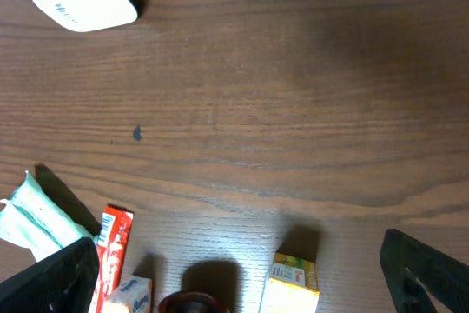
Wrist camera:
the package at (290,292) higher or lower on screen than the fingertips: lower
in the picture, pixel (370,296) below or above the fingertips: below
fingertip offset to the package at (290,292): 4.3 cm right, 10.8 cm down and 7.6 cm forward
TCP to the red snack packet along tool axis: 17.1 cm
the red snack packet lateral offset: 12.4 cm left
